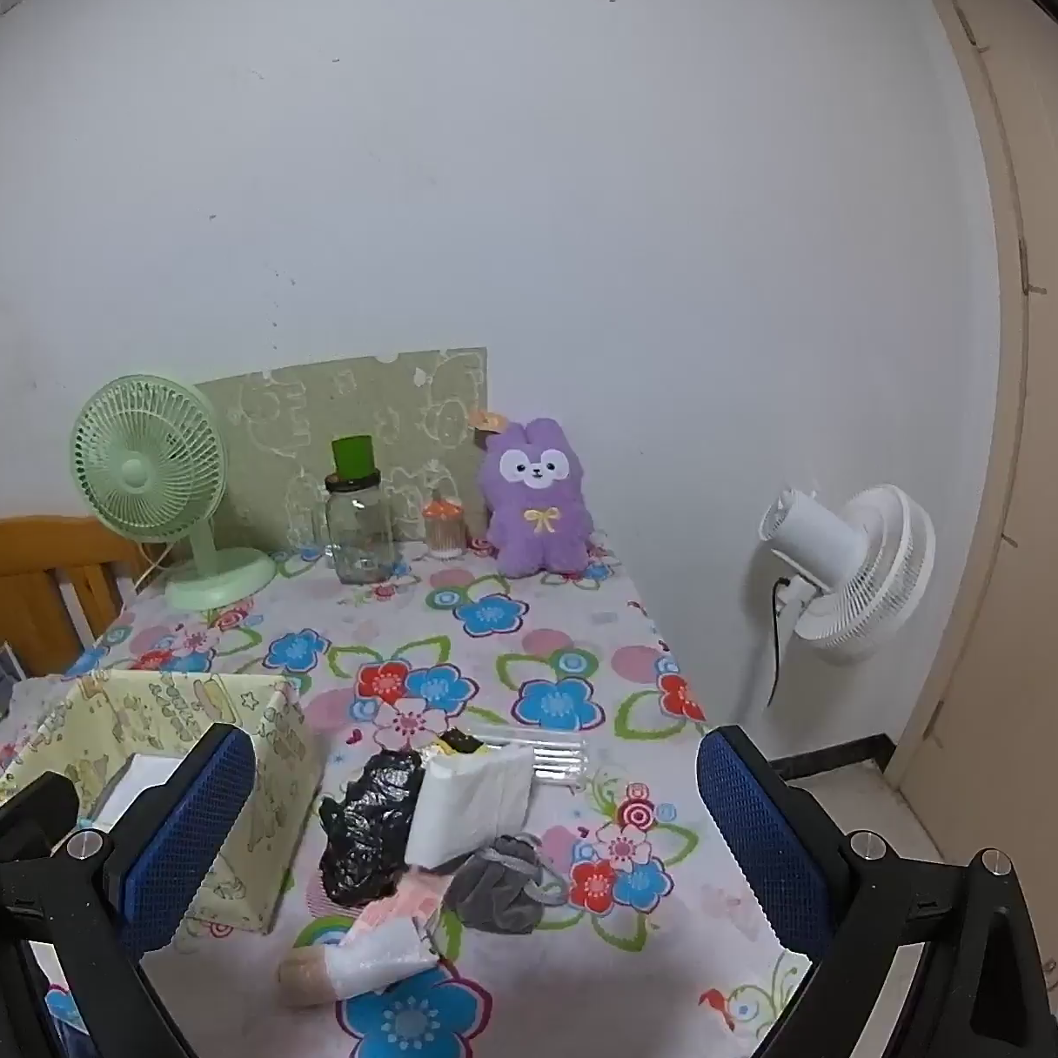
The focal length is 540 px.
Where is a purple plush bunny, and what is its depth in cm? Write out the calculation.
Pixel: (529, 478)
Opposite edges: (489, 506), (582, 492)
Span in pixels = sqrt((582 - 489)^2 + (506 - 492)^2) = 94 px
Real span: about 12.4 cm
Depth = focal length * real span / span in pixels = 540 * 12.4 / 94 = 71.2 cm
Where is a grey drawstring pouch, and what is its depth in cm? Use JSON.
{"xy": [495, 889], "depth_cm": 27.1}
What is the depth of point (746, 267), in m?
0.64
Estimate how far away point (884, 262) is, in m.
0.61
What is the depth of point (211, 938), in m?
0.26
